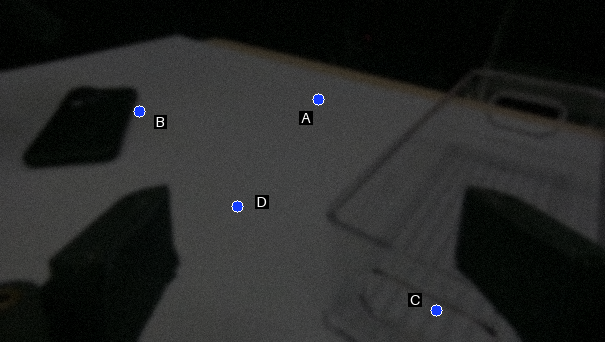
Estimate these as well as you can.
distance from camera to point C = 203 mm.
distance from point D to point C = 150 mm.
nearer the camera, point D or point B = Point D.
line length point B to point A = 210 mm.
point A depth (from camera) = 459 mm.
